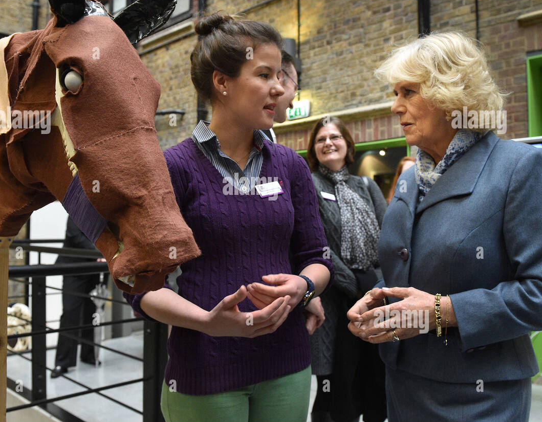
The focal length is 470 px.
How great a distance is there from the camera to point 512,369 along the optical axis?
50.8 inches

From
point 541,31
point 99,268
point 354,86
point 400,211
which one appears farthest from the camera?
point 354,86

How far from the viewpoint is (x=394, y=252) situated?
149cm

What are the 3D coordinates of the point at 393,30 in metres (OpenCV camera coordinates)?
(1.44, -2.14, 5.58)

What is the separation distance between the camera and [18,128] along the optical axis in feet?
2.86

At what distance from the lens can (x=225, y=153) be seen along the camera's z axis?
1.41 meters

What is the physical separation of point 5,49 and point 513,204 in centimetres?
129

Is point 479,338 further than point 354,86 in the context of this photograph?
No

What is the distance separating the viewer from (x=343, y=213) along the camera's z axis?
2.61 m

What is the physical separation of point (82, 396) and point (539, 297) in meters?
4.27

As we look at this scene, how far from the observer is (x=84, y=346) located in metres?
5.49

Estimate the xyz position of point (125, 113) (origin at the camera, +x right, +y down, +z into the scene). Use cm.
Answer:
(-24, -16, 77)

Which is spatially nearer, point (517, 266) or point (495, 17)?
point (517, 266)

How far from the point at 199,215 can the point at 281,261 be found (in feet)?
0.95

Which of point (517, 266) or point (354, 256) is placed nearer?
point (517, 266)

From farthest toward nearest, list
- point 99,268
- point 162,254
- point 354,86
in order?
1. point 354,86
2. point 99,268
3. point 162,254

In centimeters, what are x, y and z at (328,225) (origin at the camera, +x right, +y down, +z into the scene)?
(31, 8, 254)

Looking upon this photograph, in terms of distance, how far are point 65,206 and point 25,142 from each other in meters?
0.19

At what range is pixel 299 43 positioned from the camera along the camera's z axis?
6.56 meters

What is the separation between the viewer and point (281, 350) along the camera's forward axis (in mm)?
1313

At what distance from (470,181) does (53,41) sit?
1118mm

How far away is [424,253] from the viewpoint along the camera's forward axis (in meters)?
1.40

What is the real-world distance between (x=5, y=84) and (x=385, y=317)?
42.0 inches
